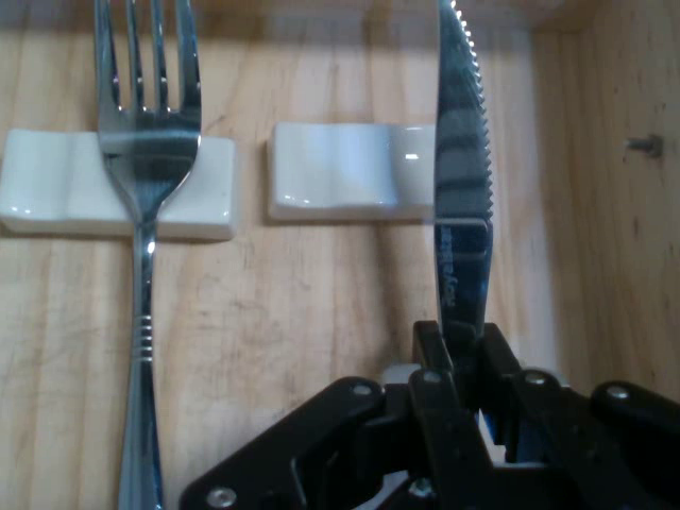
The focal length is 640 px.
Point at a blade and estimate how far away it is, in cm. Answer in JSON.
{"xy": [463, 233], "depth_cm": 17.3}
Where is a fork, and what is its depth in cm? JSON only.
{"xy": [150, 146], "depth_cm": 20.7}
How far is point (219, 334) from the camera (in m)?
0.221
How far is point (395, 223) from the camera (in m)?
0.237
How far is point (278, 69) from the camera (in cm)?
24.5
